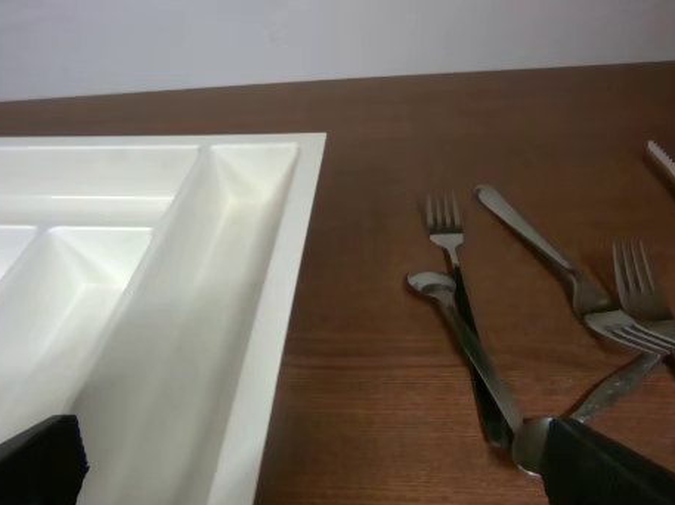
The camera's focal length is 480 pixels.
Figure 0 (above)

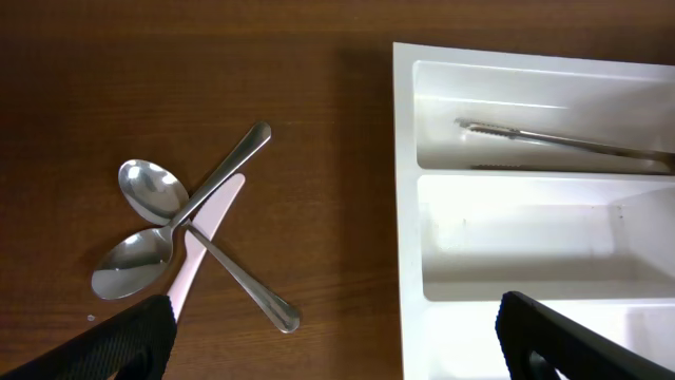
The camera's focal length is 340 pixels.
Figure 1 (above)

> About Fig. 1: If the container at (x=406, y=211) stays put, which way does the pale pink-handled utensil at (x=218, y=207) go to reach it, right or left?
Right
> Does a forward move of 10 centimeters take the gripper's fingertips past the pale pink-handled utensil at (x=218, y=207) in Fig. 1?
No
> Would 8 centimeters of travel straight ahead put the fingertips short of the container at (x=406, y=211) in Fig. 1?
Yes
